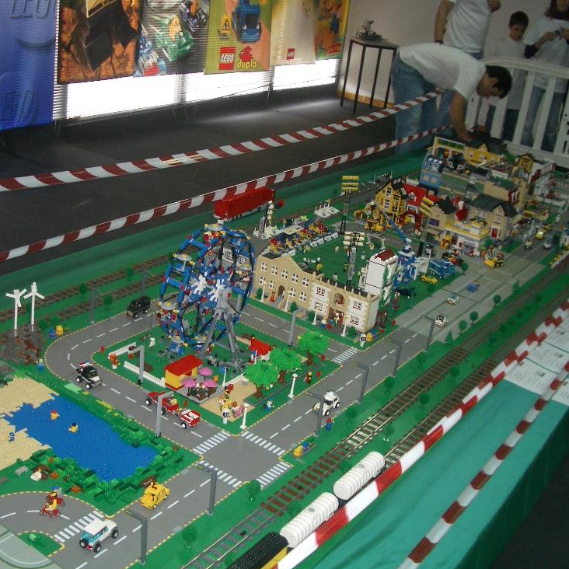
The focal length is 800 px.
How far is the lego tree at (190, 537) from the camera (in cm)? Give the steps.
Opposite edges: (189, 524), (189, 549)
Physical span ≈ 6.0 cm
Apparent span = 549 - 524 = 25 px
Distance from the camera = focal length * physical span / apparent span = 800 * 6.0 / 25 = 192.0 cm
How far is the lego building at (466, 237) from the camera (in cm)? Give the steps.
Opposite edges: (443, 236), (489, 236)
Physical span ≈ 23.9 cm
Apparent span = 489 - 443 = 46 px
Distance from the camera = focal length * physical span / apparent span = 800 * 23.9 / 46 = 415.7 cm
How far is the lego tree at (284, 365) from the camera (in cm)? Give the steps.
Opposite edges: (276, 347), (293, 372)
Physical span ≈ 10.3 cm
Apparent span = sqrt((293 - 276)^2 + (372 - 347)^2) = 30 px
Distance from the camera = focal length * physical span / apparent span = 800 * 10.3 / 30 = 274.7 cm
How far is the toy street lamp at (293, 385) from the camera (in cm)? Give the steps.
Opposite edges: (295, 372), (290, 399)
Physical span ≈ 8.9 cm
Apparent span = sqrt((295 - 290)^2 + (399 - 372)^2) = 27 px
Distance from the camera = focal length * physical span / apparent span = 800 * 8.9 / 27 = 263.7 cm
